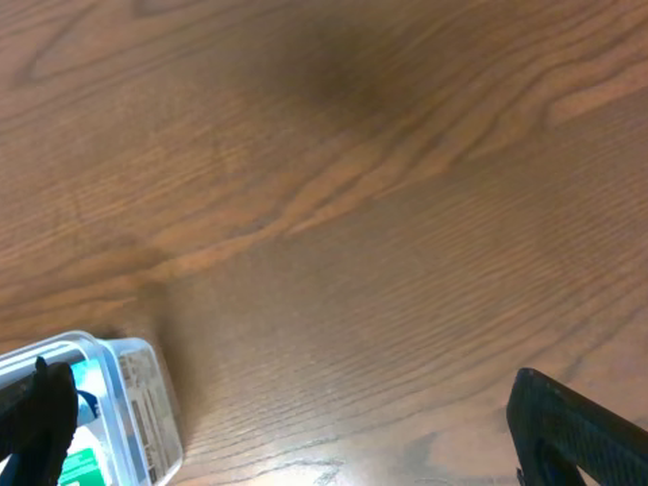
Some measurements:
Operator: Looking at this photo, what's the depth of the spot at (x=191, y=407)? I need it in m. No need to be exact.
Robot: Depth: 0.35m.
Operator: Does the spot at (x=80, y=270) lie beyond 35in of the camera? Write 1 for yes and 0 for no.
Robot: 0
